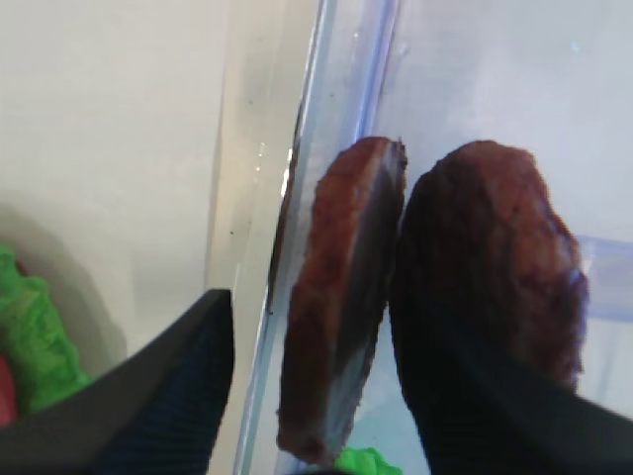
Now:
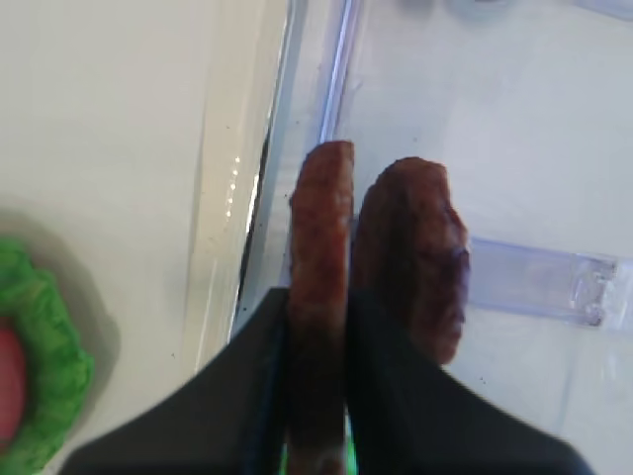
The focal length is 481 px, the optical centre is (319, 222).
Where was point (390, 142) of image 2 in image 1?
[442, 118]
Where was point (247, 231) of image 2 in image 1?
[277, 225]
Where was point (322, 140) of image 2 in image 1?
[361, 117]
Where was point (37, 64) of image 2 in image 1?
[16, 25]
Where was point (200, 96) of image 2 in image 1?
[216, 64]
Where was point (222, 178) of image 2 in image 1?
[243, 162]
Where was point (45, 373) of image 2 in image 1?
[41, 397]
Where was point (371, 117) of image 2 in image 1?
[421, 88]
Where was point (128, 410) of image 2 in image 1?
hidden
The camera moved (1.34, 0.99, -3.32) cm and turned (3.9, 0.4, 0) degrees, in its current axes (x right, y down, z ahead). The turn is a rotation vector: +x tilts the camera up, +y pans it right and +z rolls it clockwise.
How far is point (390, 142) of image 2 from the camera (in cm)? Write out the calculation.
In image 1: (442, 118)
Lens distortion: small
With the camera's turn undone = (442, 118) rotated by (-3.9, -0.4, 0) degrees = (437, 152)
Parallax in x = 437 - 390 = 47 px
Pixels from centre = 437 - 319 = 118 px
Depth = (focal length * move right - pixels from centre * move ahead) / parallax = (481 * 1.34 - 118 * (-3.32)) / 47 = (644.54 - (-391.76)) / 47 = 1036.3 / 47 = 22.0 cm
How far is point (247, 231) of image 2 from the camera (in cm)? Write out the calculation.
In image 1: (277, 225)
Lens distortion: small
With the camera's turn undone = (277, 225) rotated by (-3.9, -0.4, 0) degrees = (273, 258)
Parallax in y = 258 - 231 = 27 px
Pixels from centre = 258 - 222 = 36 px
Depth = (focal length * move down - pixels from centre * move ahead) / parallax = (481 * 0.99 - 36 * (-3.32)) / 27 = (476.19 - (-119.52)) / 27 = 595.71 / 27 = 22.1 cm
